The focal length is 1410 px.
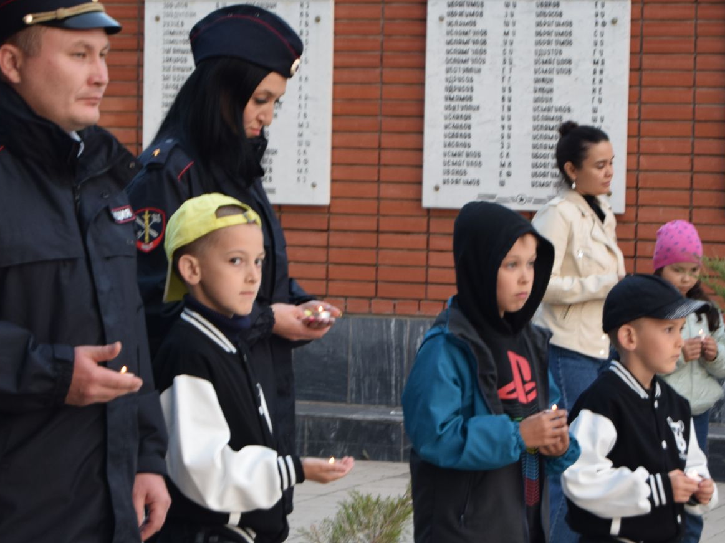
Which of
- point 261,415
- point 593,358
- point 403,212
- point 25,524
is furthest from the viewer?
point 403,212

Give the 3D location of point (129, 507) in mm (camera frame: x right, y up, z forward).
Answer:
(-475, -481, 2857)

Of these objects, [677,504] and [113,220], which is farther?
[677,504]

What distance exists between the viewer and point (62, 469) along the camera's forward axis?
2774mm

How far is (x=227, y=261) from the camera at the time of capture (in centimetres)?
325

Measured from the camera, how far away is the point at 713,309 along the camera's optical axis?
508 centimetres

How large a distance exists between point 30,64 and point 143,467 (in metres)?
0.88

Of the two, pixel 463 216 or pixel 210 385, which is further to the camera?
pixel 463 216

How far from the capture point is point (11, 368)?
2654 millimetres

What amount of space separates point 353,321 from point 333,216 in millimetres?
706

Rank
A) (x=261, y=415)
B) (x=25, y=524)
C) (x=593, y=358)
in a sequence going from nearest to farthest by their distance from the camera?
(x=25, y=524), (x=261, y=415), (x=593, y=358)

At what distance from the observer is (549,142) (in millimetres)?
8806

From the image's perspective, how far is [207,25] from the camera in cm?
362

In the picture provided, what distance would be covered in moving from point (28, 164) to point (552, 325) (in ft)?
11.5

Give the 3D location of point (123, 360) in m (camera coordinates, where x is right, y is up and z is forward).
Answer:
(-0.50, -0.18, 2.91)

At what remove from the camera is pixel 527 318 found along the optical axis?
3755mm

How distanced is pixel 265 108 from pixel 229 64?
16cm

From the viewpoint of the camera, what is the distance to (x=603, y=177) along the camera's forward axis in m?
6.03

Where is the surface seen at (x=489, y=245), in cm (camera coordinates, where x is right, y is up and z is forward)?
(33, 7, 368)

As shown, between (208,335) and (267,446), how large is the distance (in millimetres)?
291

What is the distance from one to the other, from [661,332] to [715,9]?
529cm

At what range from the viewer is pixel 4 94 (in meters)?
2.89
